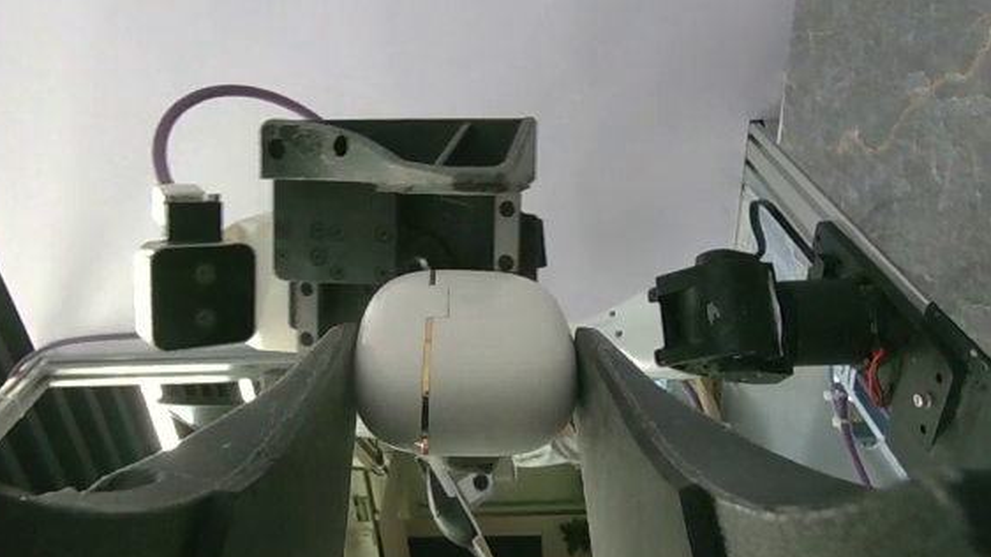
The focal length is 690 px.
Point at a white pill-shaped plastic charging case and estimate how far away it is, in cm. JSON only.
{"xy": [462, 351], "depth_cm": 12.6}
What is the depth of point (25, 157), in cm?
79.9
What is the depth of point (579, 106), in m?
0.749
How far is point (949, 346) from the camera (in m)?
0.407
